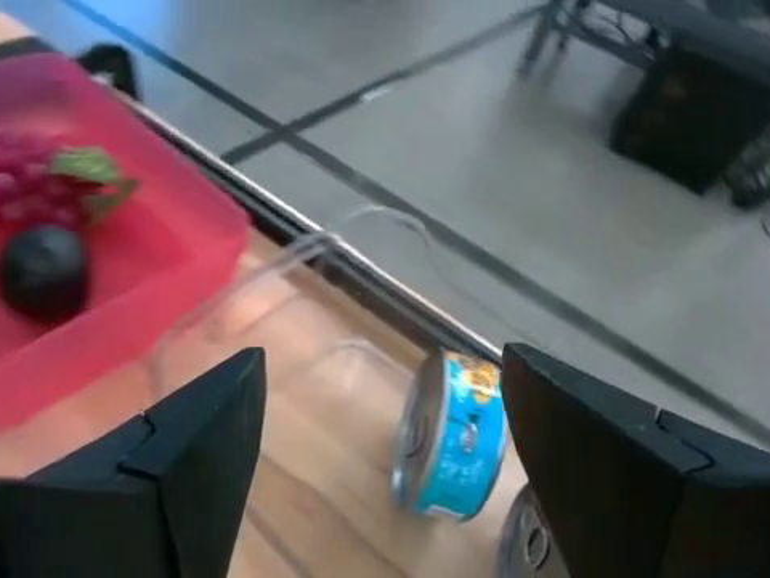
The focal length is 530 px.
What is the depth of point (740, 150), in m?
2.096
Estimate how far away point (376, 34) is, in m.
2.756
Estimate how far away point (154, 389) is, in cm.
31.4
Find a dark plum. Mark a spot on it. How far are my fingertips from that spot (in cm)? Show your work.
Where the fingertips would meet: at (396, 375), depth ≈ 10.9 cm
Dark plum: at (45, 267), depth ≈ 29.9 cm
Forward = object depth − fingertip depth = 29.9 − 10.9 = 19.0 cm
Right of the fingertips ≈ -18.3 cm
Down from the fingertips ≈ -2.9 cm
Straight-line distance = √(forward² + right² + down²) = √(19.0² + (-18.3)² + (-2.9)²) = 26.5 cm
